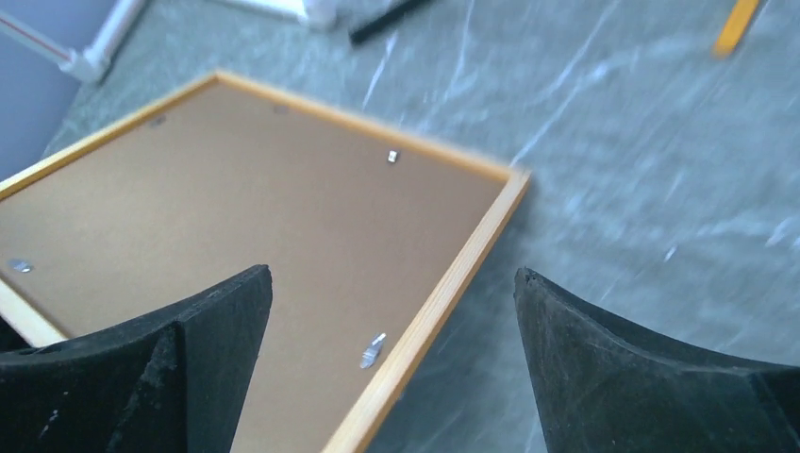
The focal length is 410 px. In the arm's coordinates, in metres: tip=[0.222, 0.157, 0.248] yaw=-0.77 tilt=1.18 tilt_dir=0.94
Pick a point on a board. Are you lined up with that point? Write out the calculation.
Board: at (240, 178)
Spot straight below the gripper: (489, 317)
Offset right in the picture ≈ -0.221 m
Offset up in the picture ≈ 0.132 m
Picture right, in the arm's axes = (cos(yaw), sin(yaw)) = (cos(-0.77), sin(-0.77)) = (0.718, -0.696)
Picture up, in the arm's axes = (-sin(yaw), cos(yaw)) = (0.696, 0.718)
Move = offset right × picture right + offset up × picture up = -0.221 × (0.718, -0.696) + 0.132 × (0.696, 0.718) = (-0.067, 0.249) m
Goal = tip + move = (0.222, 0.157) + (-0.067, 0.249) = (0.155, 0.406) m
Distance to move = √((-0.067)² + 0.249²) = 0.258 m
Lined up (within 0.02 m)? 0.258 ≥ 0.02, so no
